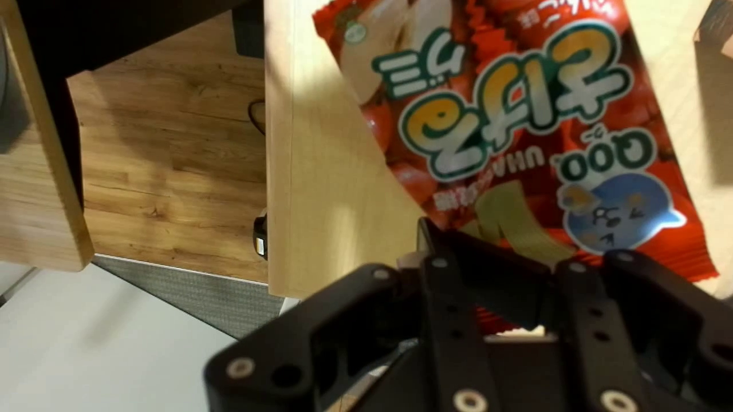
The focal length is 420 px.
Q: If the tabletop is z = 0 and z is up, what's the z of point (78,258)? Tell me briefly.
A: It's 0.0 cm up.
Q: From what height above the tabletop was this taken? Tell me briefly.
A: It's 30.3 cm up.
